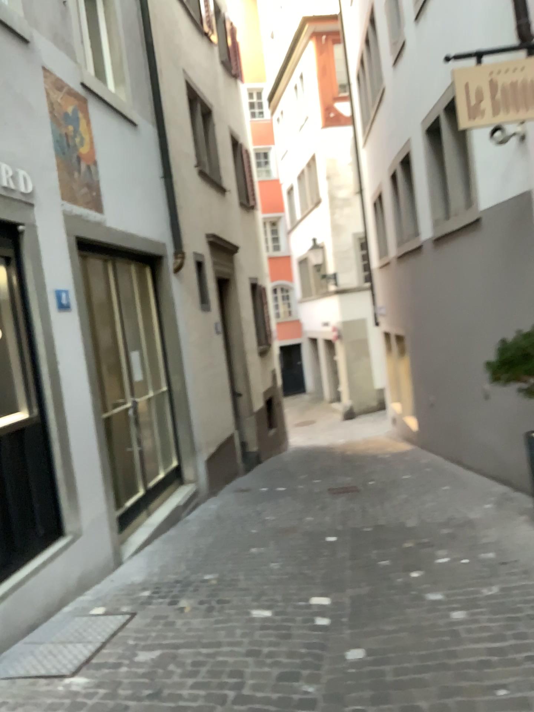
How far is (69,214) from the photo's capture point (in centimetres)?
439

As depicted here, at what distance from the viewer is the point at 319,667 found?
2633 mm

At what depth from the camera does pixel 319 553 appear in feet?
14.0

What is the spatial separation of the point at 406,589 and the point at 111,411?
100 inches

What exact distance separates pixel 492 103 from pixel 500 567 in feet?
9.64

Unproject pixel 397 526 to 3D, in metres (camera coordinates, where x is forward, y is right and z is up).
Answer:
(4.73, 1.05, -1.41)

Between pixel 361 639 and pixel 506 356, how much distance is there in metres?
2.29

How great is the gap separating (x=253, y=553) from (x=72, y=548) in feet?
4.25

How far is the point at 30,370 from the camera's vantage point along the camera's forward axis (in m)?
3.87

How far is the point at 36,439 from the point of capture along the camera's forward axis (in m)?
3.74

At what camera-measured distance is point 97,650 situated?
3014 millimetres

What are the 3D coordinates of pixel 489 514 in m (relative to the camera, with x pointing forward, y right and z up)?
(4.72, 1.77, -1.31)

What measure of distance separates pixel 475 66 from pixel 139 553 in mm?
4286

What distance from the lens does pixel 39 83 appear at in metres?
4.02

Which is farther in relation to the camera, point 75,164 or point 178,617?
point 75,164

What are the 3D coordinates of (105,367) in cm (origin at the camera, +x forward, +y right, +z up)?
(477, -128, -15)

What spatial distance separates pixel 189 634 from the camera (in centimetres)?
310

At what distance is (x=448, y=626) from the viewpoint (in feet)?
9.41

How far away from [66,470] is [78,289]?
1.32 meters
